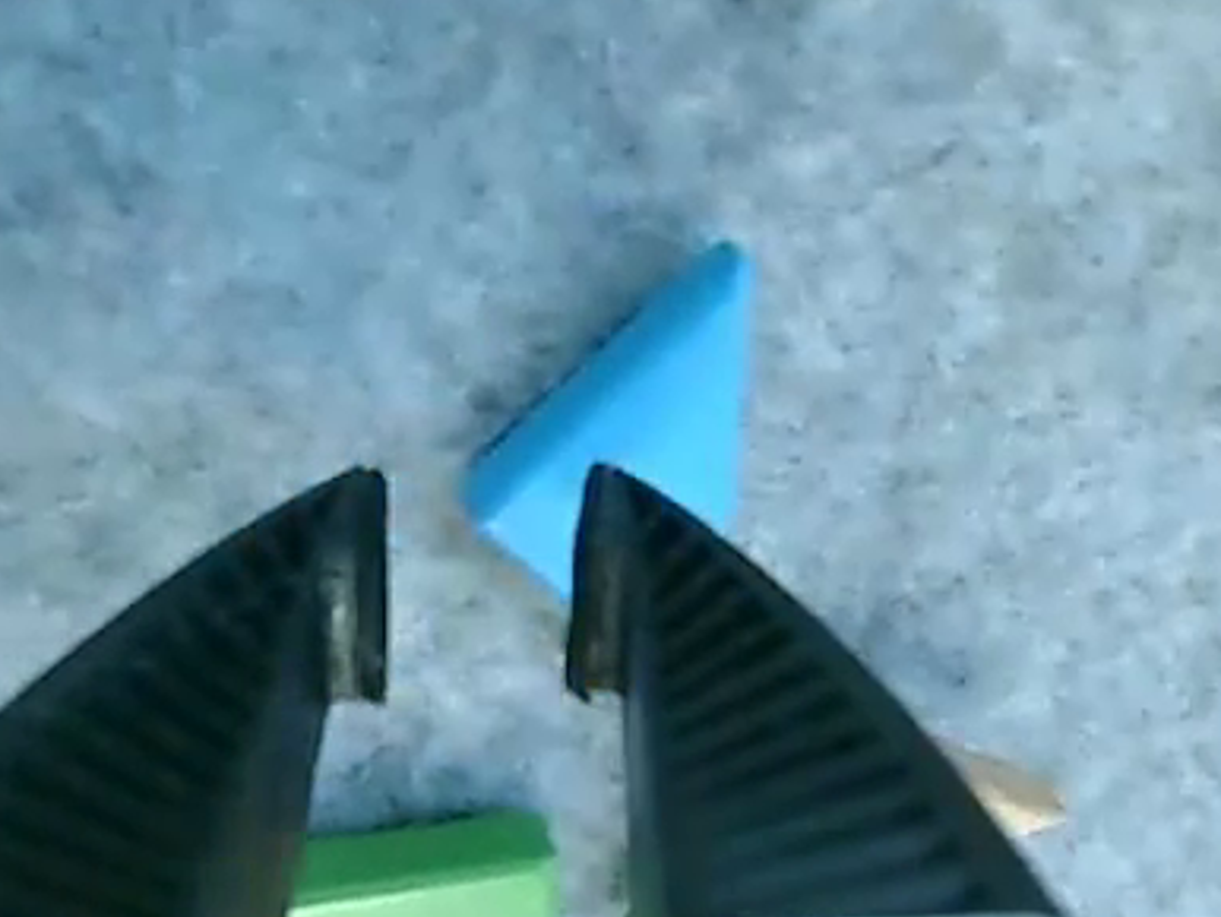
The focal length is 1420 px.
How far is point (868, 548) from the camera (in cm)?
14.8
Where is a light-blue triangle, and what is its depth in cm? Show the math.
Position in the image: (634, 409)
Edges: (582, 359), (733, 521)
Apparent span = √((733 - 582)² + (521 - 359)²) = 221 px
Real span ≈ 2.1 cm
Distance from the camera = focal length × real span / apparent span = 1420 × 2.1 / 221 = 13.5 cm
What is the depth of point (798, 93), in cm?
13.2
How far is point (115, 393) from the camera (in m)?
0.127
